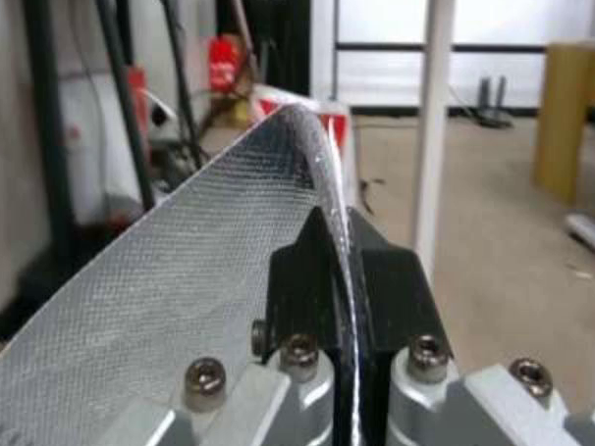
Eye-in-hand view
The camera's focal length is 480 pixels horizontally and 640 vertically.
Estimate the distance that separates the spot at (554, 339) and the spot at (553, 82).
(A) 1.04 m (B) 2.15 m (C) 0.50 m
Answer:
A
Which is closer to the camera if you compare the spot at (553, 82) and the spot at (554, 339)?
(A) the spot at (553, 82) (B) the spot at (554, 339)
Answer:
B
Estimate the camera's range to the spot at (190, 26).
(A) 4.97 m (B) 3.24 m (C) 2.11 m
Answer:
C
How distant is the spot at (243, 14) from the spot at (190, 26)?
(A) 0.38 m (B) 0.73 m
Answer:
B
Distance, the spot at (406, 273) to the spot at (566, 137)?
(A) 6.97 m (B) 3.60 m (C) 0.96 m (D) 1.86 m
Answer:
D
